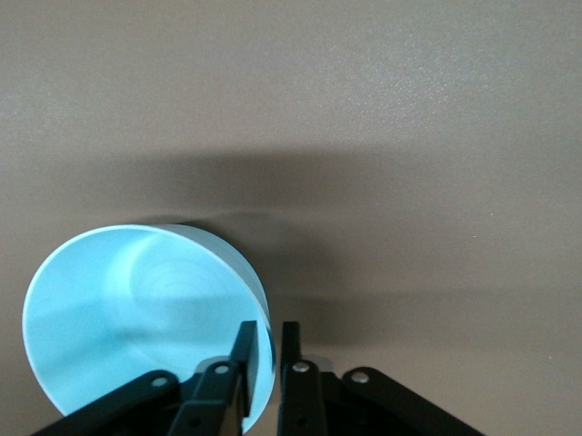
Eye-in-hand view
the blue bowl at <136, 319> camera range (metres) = 0.21
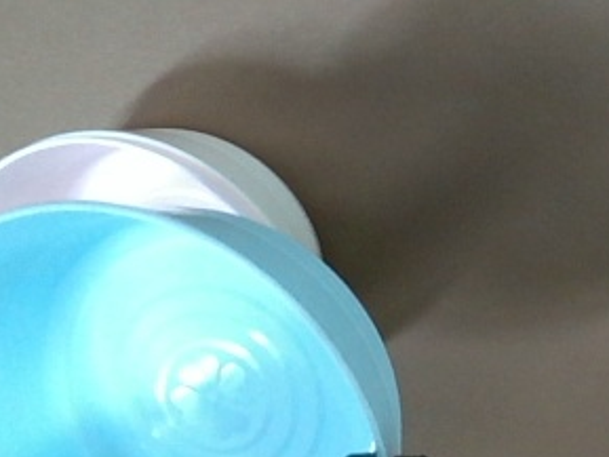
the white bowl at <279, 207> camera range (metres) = 0.26
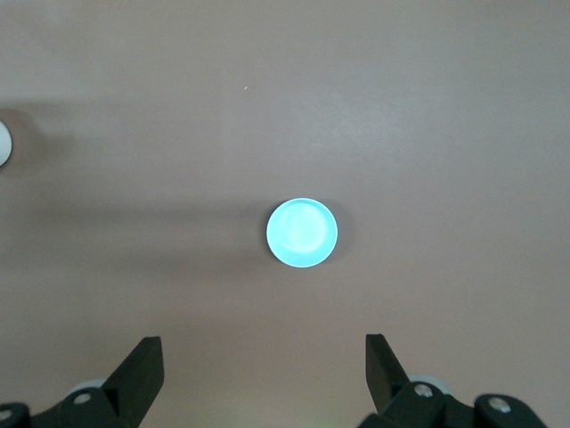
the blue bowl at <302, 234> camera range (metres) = 0.62
